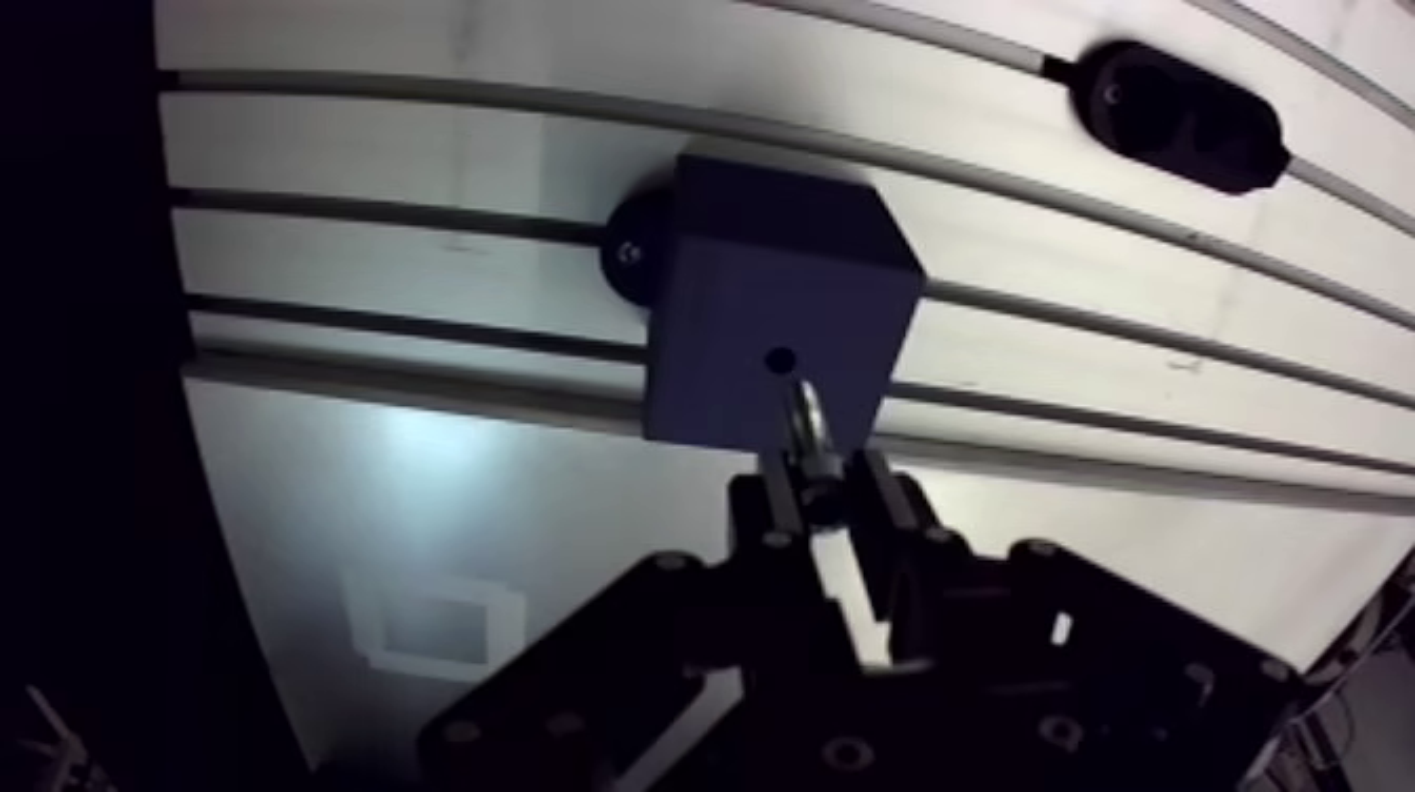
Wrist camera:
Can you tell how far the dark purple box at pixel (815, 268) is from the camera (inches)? 9 inches
